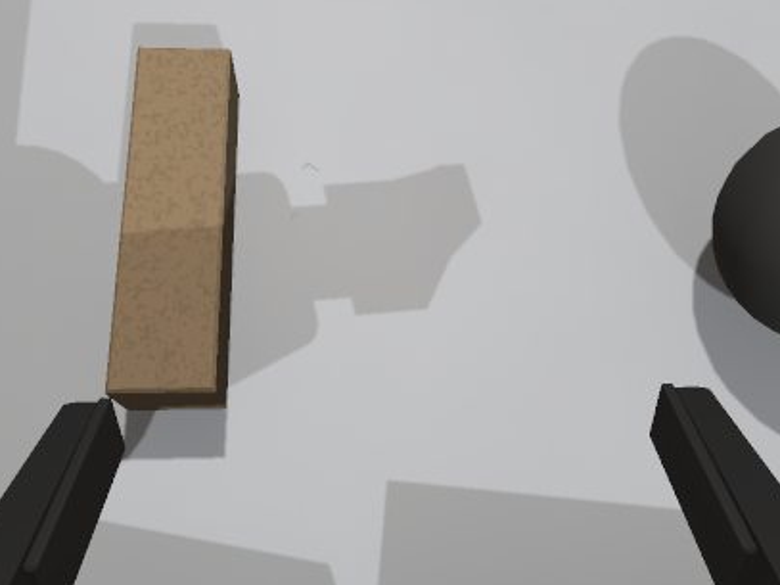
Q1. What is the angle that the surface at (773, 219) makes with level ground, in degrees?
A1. 63°.

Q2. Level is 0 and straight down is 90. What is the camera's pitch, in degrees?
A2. 70°.

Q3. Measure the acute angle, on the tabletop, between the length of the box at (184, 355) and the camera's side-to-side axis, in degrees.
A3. 88°.

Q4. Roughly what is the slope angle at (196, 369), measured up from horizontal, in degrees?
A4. 0°.

